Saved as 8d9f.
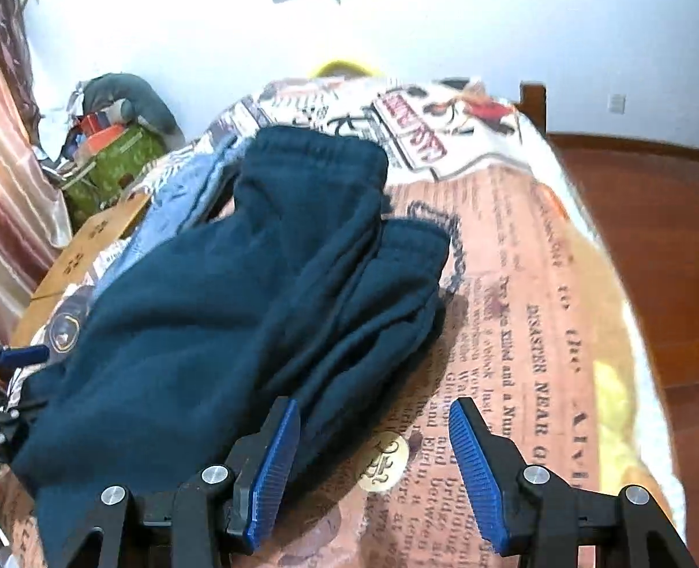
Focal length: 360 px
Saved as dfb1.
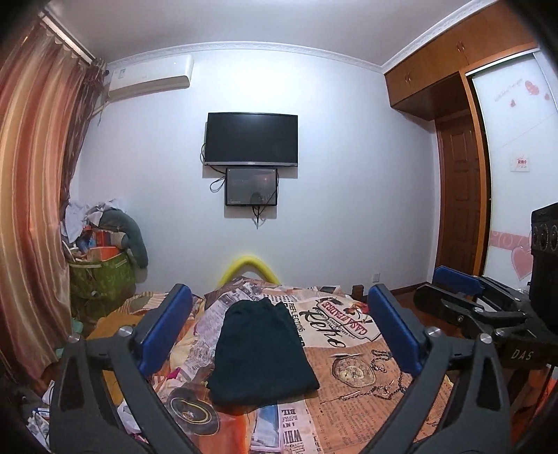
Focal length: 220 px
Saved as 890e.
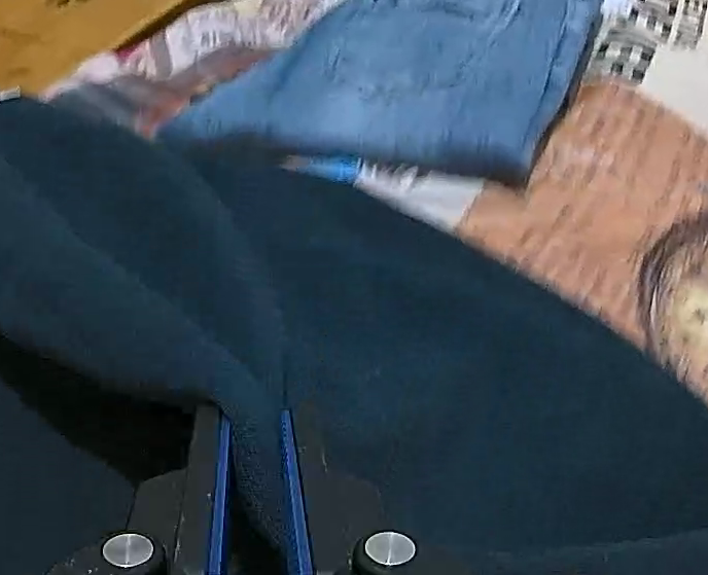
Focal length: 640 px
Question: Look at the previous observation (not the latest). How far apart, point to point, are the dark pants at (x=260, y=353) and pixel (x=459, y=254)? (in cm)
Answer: Roughly 226.9 cm

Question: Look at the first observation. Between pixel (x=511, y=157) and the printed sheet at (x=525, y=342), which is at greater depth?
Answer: Pixel (x=511, y=157)

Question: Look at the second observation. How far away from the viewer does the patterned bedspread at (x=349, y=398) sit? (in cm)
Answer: Roughly 34.5 cm

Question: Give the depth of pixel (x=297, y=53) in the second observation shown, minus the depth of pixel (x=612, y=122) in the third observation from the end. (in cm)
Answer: 37.8 cm

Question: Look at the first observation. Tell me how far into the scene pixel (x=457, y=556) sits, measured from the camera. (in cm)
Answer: Roughly 14.3 cm

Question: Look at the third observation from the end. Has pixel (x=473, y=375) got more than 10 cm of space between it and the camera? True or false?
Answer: True

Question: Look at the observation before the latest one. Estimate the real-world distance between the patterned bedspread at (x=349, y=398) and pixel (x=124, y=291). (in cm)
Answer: Roughly 164.0 cm

